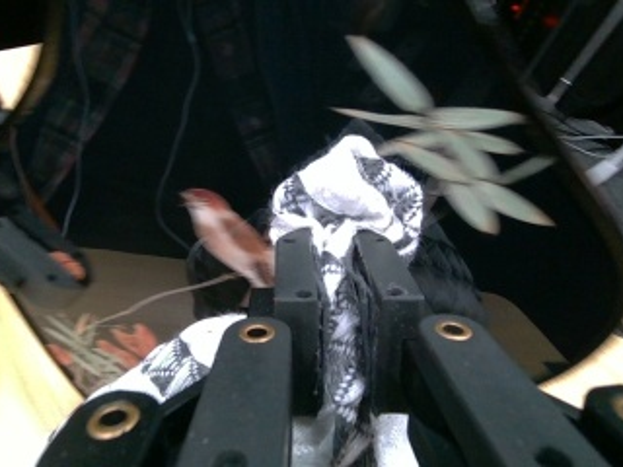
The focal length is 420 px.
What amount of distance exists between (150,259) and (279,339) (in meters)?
0.095

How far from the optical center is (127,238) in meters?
0.145

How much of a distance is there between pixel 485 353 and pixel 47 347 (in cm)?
20.9

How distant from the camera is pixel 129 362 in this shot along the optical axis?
0.603 feet

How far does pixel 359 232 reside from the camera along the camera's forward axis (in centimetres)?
9.7

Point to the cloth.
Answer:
(351, 195)

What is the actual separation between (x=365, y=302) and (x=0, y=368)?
0.801ft

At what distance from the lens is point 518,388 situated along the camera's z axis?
5.6cm

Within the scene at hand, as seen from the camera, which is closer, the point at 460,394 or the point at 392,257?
the point at 460,394

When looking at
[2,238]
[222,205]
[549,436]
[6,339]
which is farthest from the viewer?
[6,339]

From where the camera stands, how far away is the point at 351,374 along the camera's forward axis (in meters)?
0.086

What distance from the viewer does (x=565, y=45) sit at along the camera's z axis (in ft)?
5.991

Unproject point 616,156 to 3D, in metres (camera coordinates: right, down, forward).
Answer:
(1.176, -0.298, 1.672)

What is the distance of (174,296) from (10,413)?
0.149 meters

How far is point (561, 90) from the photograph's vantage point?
1.906 metres

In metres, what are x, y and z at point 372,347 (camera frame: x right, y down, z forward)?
(0.011, 0.021, 0.080)

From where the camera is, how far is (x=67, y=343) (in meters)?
0.191

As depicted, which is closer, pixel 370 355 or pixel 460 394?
pixel 460 394
